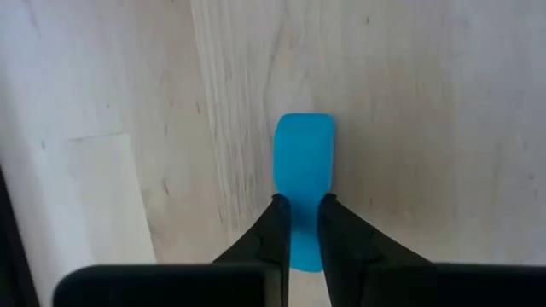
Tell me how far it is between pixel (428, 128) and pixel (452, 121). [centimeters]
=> around 0.7cm
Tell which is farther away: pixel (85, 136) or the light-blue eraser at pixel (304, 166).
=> pixel (85, 136)
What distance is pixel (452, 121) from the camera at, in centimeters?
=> around 8.1cm
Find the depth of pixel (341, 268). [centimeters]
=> around 7.4cm
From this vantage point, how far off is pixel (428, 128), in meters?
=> around 0.084m
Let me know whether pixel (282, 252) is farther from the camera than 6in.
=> no
